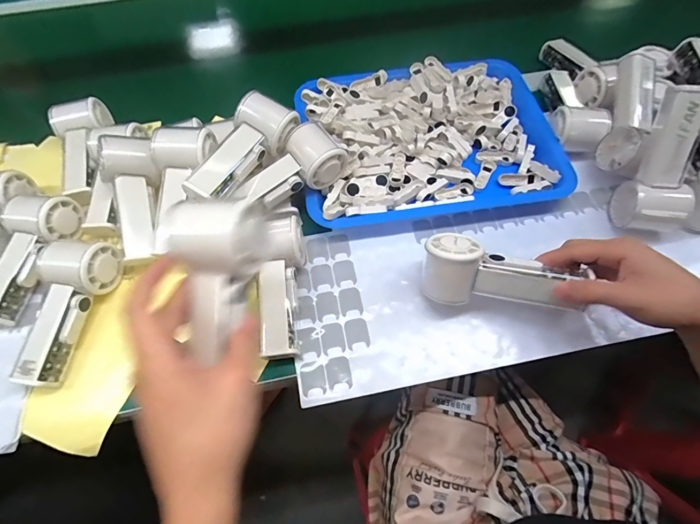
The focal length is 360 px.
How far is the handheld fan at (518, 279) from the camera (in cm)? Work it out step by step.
Edge pixels: (424, 261), (595, 276)
Actual span ≈ 17.2 cm
Span in pixels = sqrt((595 - 424)^2 + (276 - 261)^2) = 172 px
Distance = focal length * actual span / span in pixels = 360 * 17.2 / 172 = 36.0 cm
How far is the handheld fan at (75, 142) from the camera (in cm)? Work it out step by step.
Edge pixels: (82, 98), (82, 192)
Actual span ≈ 12.6 cm
Span in pixels = 192 - 98 = 94 px
Distance = focal length * actual span / span in pixels = 360 * 12.6 / 94 = 48.3 cm
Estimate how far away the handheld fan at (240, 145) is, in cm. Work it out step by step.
Edge pixels: (266, 96), (195, 198)
Actual span ≈ 14.2 cm
Span in pixels = sqrt((266 - 195)^2 + (198 - 96)^2) = 124 px
Distance = focal length * actual span / span in pixels = 360 * 14.2 / 124 = 41.2 cm
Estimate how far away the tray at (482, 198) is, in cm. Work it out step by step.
Edge pixels: (306, 203), (576, 171)
Actual span ≈ 36.9 cm
Span in pixels = sqrt((576 - 306)^2 + (203 - 171)^2) = 272 px
Distance = focal length * actual span / span in pixels = 360 * 36.9 / 272 = 48.8 cm
